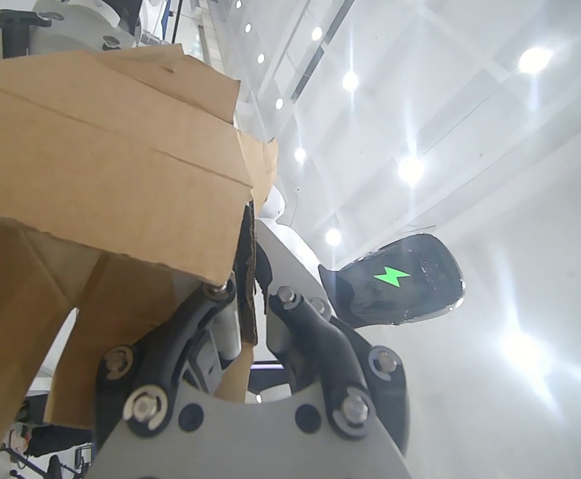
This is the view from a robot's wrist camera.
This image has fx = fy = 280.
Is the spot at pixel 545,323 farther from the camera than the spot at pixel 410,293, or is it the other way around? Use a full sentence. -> Of the spot at pixel 545,323 and the spot at pixel 410,293, the more distant from the viewpoint is the spot at pixel 545,323.
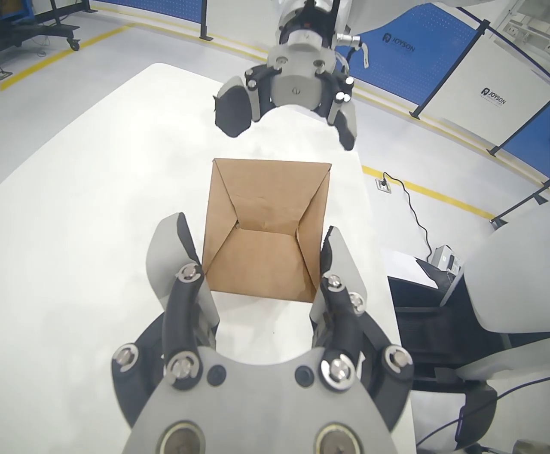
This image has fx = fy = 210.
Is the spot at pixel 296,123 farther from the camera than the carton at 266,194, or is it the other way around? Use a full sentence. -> Of the spot at pixel 296,123 and the carton at 266,194, the more distant from the viewpoint is the spot at pixel 296,123.
